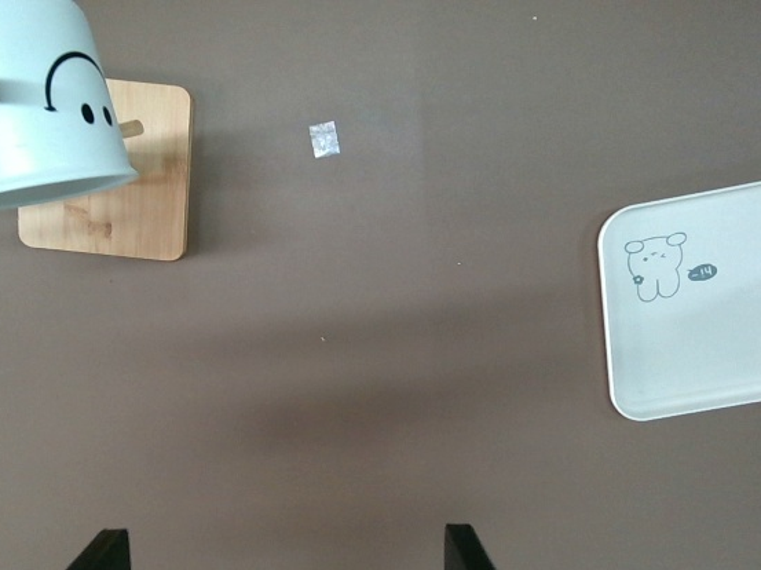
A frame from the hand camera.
If you stood opposite the camera facing the lens, which side is the white mug on, right or left?
Right.

For the shortest reach from an image edge to the white mug, should the arm enter from the right or left edge?
Left.

